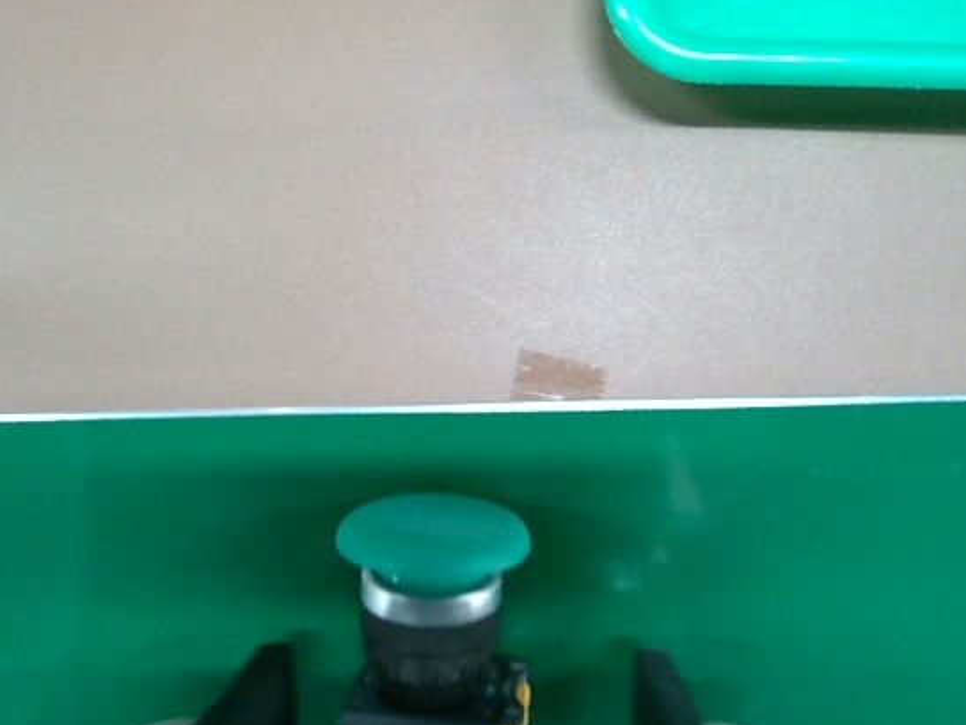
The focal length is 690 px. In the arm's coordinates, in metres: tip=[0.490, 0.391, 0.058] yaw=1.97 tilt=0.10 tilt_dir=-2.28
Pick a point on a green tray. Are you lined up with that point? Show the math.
Green tray: at (780, 39)
Going straight down, the gripper lands at: (469, 674)
Error right in the image ≈ 0.092 m
Error up in the image ≈ 0.171 m
Image right, in the arm's axes = (cos(yaw), sin(yaw)) = (cos(1.97), sin(1.97)) = (-0.389, 0.921)
Image up, in the arm's axes = (-sin(yaw), cos(yaw)) = (-0.921, -0.389)
Move = error right × image right + error up × image up = 0.092 × (-0.389, 0.921) + 0.171 × (-0.921, -0.389) = (-0.193, 0.018) m
Goal = tip + move = (0.490, 0.391) + (-0.193, 0.018) = (0.297, 0.409) m
Length of the move = √((-0.193)² + 0.018²) = 0.194 m
Lined up (within 0.02 m)? 0.194 ≥ 0.02, so no
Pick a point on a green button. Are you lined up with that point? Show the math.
Green button: at (432, 544)
Going straight down, the gripper lands at: (469, 674)
Error right in the image ≈ -0.003 m
Error up in the image ≈ 0.037 m
Image right, in the arm's axes = (cos(yaw), sin(yaw)) = (cos(1.97), sin(1.97)) = (-0.389, 0.921)
Image up, in the arm's axes = (-sin(yaw), cos(yaw)) = (-0.921, -0.389)
Move = error right × image right + error up × image up = -0.003 × (-0.389, 0.921) + 0.037 × (-0.921, -0.389) = (-0.033, -0.017) m
Goal = tip + move = (0.490, 0.391) + (-0.033, -0.017) = (0.457, 0.374) m
Length of the move = √((-0.033)² + (-0.017)²) = 0.037 m
Lined up (within 0.02 m)? 0.037 ≥ 0.02, so no
